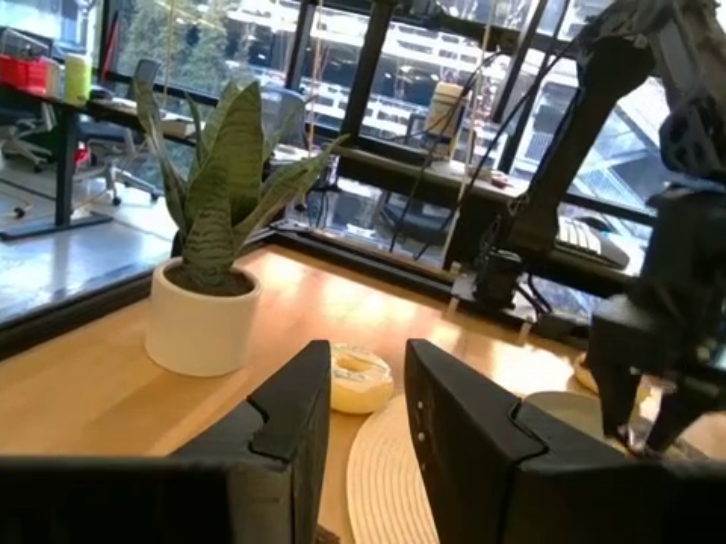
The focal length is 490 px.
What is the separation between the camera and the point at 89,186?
10.629 ft

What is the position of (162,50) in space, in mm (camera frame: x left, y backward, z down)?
(1328, -3144, -1466)

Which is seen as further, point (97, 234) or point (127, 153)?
point (127, 153)

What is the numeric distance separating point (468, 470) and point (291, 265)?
0.67 metres

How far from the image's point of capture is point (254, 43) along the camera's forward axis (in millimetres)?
3072

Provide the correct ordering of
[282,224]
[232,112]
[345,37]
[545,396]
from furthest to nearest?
[345,37] > [282,224] > [545,396] > [232,112]

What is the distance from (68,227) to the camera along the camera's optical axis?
8.542 ft

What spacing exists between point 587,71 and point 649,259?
0.979 feet

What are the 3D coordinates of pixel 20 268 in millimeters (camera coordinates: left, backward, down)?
(1511, -2036, -17)

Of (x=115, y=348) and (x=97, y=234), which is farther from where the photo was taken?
(x=97, y=234)

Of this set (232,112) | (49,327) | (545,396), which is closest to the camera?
(232,112)

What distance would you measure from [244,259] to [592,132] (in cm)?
48.6

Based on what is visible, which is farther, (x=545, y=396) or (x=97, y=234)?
(x=97, y=234)

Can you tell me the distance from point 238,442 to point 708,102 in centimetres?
46.2

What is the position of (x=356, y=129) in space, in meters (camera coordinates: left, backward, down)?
(0.017, -1.083, -0.314)

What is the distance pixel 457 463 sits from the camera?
3.18 inches

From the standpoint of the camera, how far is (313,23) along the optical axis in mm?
2854

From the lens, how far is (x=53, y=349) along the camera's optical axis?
376mm

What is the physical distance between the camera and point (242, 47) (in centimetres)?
309.0

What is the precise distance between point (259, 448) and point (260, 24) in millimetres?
3433

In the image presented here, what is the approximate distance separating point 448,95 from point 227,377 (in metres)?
1.18

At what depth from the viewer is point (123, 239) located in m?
2.68

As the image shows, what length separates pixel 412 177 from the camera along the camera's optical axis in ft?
3.68
